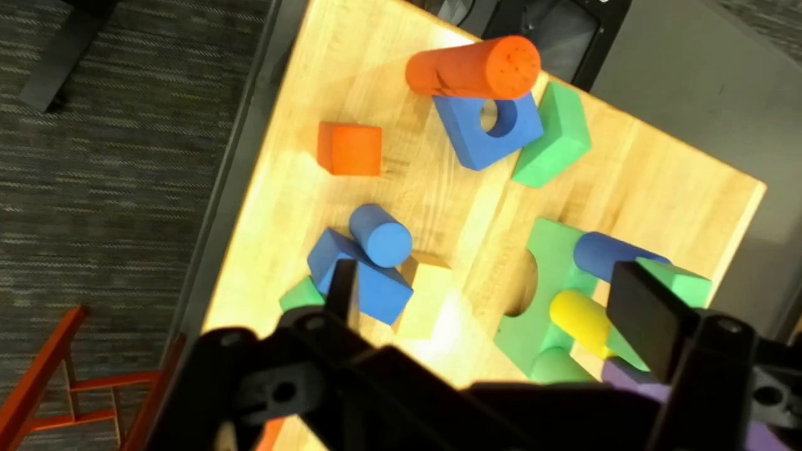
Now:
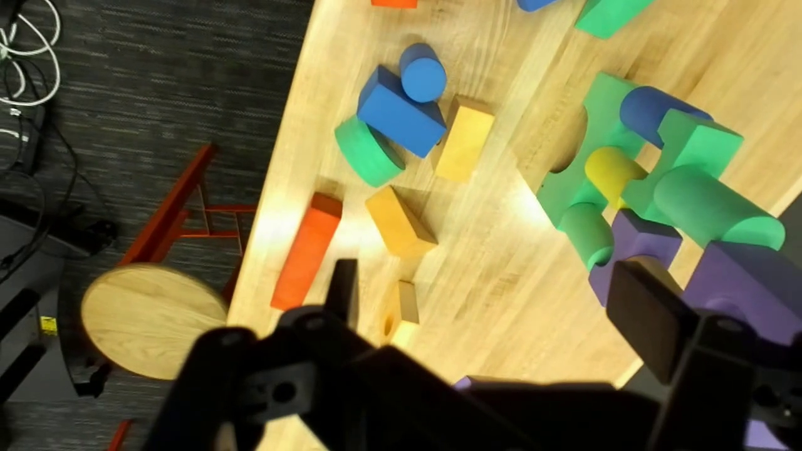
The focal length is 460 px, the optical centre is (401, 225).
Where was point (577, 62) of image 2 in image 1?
[516, 210]
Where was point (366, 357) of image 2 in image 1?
on the gripper
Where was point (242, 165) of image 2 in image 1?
[119, 327]
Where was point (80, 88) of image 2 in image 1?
out of view
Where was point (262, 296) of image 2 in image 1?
out of view
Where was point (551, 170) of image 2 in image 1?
[506, 314]
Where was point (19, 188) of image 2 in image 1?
out of view
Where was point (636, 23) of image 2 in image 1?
[561, 174]
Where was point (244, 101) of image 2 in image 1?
[125, 254]
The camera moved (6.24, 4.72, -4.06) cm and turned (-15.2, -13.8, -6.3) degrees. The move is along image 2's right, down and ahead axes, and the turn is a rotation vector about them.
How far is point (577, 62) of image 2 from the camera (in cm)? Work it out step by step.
Match in image 1: (516, 210)
Lens distortion: small
Corrected for the turn = (516, 210) rotated by (15.2, 13.8, 6.3) degrees = (661, 97)
Disparity in x = 661 − 577 = 84 px
Pixels from centre = 661 − 401 = 260 px
Depth = (focal length × move right − pixels from centre × move ahead) ÷ disparity = (460 × 6.24 − 260 × (-4.06)) ÷ 84 = (2870.4 − (-1055.6)) ÷ 84 = 3926 ÷ 84 = 46.7 cm
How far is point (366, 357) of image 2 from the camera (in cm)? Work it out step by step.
Match in image 1: it moves with the camera, so can't triangulate
Depth ≈ 9.3 cm
